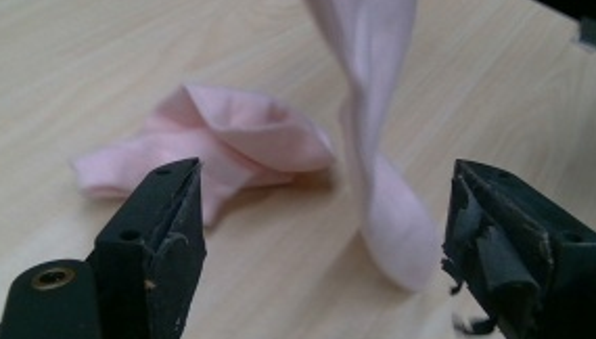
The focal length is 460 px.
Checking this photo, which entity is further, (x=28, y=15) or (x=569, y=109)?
(x=569, y=109)

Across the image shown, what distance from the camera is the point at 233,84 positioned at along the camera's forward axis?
0.265 meters

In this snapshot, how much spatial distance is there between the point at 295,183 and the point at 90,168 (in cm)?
9.6

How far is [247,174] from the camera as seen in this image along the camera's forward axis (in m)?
0.204

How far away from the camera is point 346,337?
0.603 ft

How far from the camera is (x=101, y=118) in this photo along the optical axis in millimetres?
230

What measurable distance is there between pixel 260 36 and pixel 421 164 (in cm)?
13.4

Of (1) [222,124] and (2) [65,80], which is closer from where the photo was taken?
(1) [222,124]

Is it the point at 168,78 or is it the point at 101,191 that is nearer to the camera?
the point at 101,191

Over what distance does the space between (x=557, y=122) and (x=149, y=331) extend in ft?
1.016

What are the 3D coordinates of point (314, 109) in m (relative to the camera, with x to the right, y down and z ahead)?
(0.010, -0.035, 0.264)

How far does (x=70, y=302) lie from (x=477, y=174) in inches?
3.06

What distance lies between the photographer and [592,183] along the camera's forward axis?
0.273 m

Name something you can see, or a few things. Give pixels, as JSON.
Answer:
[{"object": "hanging sock", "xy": [367, 76]}]

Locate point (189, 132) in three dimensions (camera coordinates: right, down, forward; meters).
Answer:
(-0.049, -0.017, 0.204)

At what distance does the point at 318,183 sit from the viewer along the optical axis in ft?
0.757

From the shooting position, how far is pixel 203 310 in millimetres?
179

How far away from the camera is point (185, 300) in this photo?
88 mm
